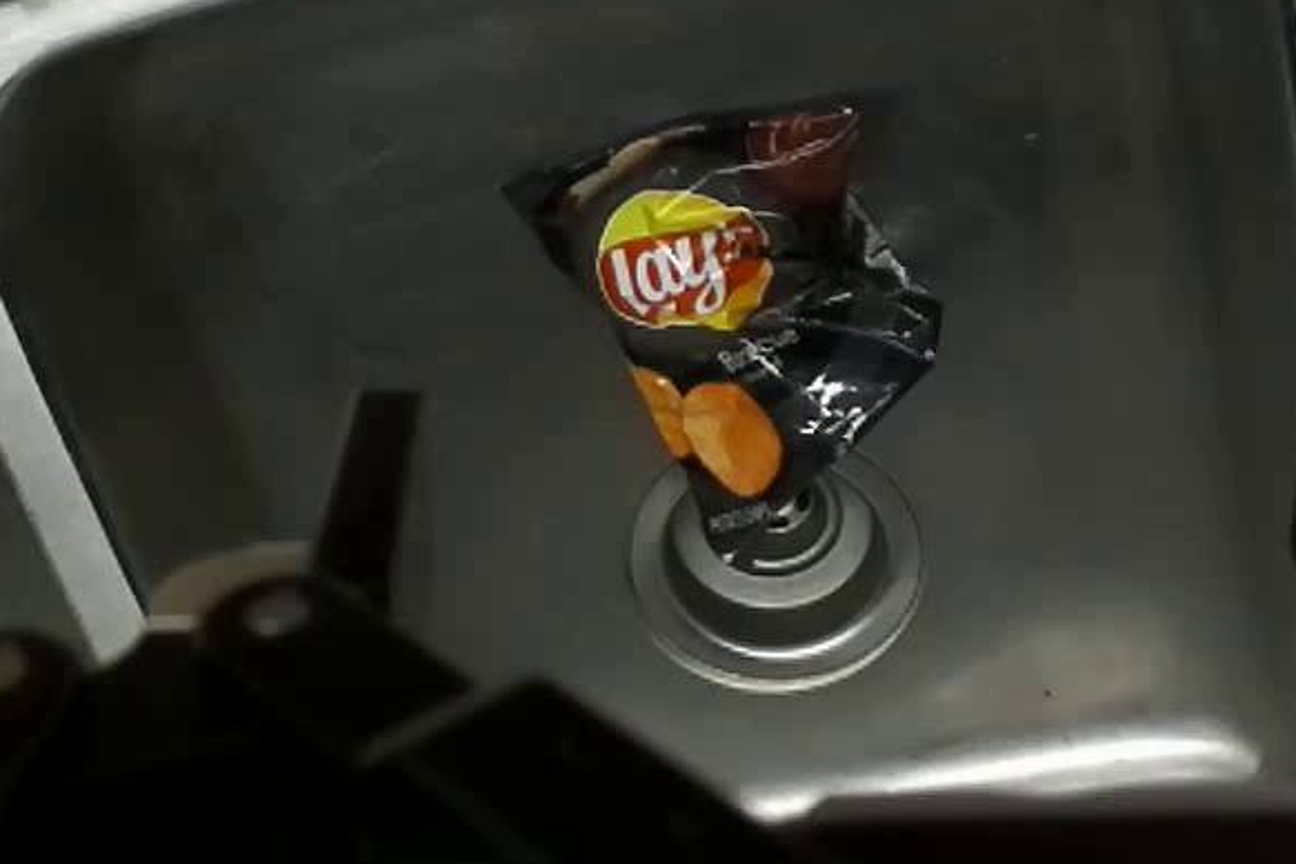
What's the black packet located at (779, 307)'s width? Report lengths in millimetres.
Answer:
Just about 98 mm.
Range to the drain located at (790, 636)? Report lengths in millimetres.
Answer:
The camera is 652 mm from the drain located at (790, 636).
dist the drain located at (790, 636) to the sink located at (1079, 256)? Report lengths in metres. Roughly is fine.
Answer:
Just about 0.20 m.
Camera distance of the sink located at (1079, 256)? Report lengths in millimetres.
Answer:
It's roughly 567 mm from the lens.
